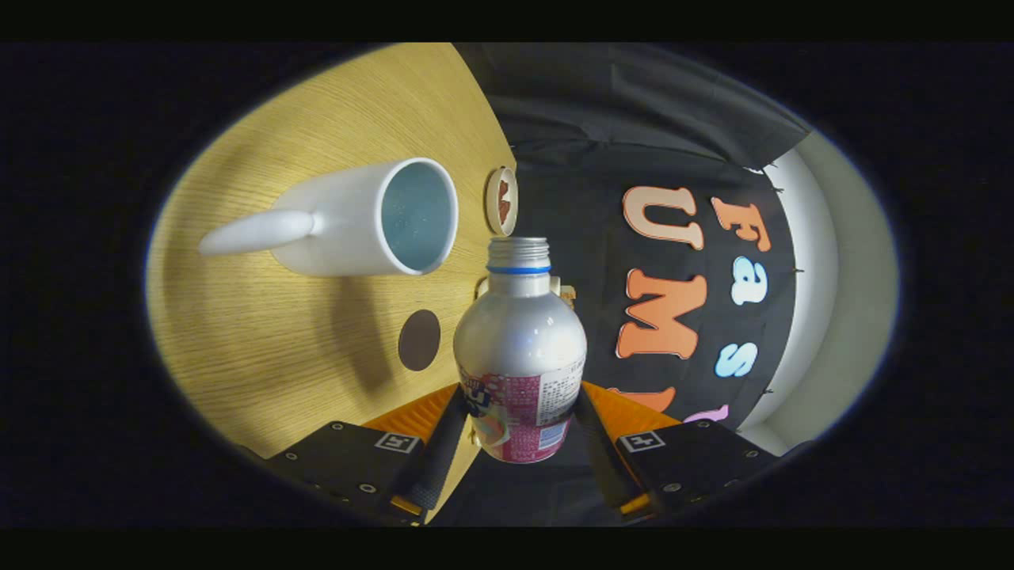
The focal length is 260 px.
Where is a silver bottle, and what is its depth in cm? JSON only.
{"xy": [518, 340], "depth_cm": 10.4}
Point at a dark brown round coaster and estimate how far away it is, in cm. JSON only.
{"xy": [419, 340], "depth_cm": 32.2}
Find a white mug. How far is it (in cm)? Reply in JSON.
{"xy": [365, 217], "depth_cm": 9.2}
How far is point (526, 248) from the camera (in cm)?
10.8
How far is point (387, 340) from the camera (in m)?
0.251
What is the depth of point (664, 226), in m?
0.742
